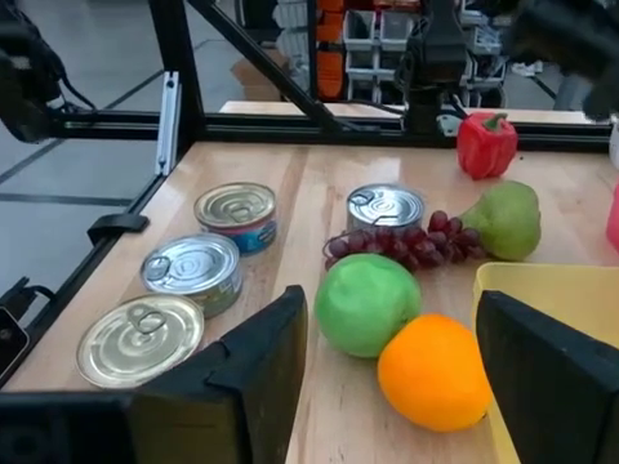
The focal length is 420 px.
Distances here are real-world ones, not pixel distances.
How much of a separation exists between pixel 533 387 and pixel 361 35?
8.343 feet

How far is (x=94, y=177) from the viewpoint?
2300 mm

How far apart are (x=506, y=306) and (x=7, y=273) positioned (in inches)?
78.44

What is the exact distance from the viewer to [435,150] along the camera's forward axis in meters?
0.632

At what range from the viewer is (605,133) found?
0.624 m

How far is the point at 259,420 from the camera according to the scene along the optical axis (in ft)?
0.226

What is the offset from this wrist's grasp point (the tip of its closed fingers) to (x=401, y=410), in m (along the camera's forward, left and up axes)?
(0.154, -0.038, -0.096)

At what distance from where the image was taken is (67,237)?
1864 millimetres

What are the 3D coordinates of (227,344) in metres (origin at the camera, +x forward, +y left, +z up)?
(0.074, 0.014, -0.020)

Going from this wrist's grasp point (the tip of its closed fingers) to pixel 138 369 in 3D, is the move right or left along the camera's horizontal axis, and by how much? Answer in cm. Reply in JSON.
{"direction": "left", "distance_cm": 13.5}

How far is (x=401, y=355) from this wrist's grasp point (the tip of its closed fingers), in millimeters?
170

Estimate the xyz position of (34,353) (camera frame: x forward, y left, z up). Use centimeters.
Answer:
(35.6, 22.0, -9.8)

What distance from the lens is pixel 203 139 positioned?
676mm

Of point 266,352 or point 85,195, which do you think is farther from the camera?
point 85,195

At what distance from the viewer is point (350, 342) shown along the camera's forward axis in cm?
30.1

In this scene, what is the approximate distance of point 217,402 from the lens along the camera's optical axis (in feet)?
0.179

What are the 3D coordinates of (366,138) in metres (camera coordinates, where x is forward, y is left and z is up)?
(0.640, -0.090, 0.145)

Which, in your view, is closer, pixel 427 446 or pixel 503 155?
pixel 427 446

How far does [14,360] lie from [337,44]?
8.345ft

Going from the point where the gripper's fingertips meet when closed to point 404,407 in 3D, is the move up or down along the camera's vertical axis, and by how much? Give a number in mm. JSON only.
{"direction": "down", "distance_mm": 92}

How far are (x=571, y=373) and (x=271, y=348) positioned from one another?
0.161 ft

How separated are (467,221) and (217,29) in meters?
0.423

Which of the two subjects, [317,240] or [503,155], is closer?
[317,240]

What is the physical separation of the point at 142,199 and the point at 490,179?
1.502 ft

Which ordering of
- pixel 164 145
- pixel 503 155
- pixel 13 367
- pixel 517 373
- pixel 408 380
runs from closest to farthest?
pixel 517 373 → pixel 408 380 → pixel 13 367 → pixel 503 155 → pixel 164 145

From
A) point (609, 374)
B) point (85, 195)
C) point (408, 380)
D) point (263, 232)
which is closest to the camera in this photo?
point (609, 374)

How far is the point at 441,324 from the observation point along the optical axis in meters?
0.273
